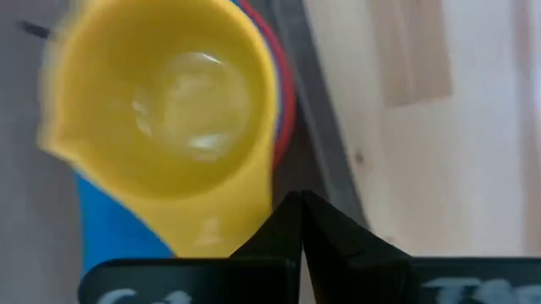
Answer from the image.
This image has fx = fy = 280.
Query: Given the surface at x=336, y=31 and the surface at x=292, y=226, return the one closer to the camera. Reply in plain English.
Result: The surface at x=292, y=226 is the nearer one.
Query: The surface at x=513, y=176 is how far from the camera? Round it. Reply in plain English.
Result: Depth: 6 inches.
Query: What's the camera depth reading for the surface at x=507, y=249? Round it. Reply in plain English.
Result: 6 inches or so.
